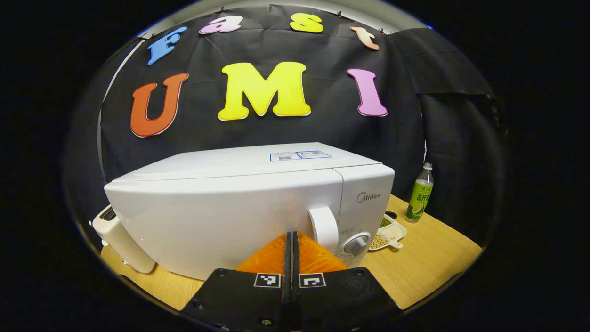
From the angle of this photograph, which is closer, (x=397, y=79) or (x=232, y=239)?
(x=232, y=239)

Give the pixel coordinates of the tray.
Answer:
(389,232)

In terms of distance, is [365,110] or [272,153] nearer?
[272,153]

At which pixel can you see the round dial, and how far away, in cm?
(357,243), 15.1 cm

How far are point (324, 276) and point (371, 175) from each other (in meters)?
0.11

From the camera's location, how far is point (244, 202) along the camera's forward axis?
111mm

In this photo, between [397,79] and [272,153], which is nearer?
[272,153]

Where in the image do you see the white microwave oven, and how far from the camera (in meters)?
(239, 205), 0.111 meters

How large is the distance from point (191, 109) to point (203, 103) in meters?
0.05

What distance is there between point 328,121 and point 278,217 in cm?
50.1

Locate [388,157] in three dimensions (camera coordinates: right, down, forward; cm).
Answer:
(43.3, -5.0, 59.9)

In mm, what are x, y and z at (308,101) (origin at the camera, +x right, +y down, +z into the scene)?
(49, -272, 515)

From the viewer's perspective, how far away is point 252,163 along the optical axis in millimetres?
166

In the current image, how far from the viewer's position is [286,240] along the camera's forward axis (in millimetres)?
116

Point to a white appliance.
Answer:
[118,242]

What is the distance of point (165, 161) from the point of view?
208 millimetres

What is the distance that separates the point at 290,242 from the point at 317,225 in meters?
0.03

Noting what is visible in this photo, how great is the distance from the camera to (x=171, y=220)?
0.10m

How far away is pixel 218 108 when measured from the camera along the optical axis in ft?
1.43

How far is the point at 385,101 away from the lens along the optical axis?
562mm

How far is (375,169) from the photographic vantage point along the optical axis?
13.9cm
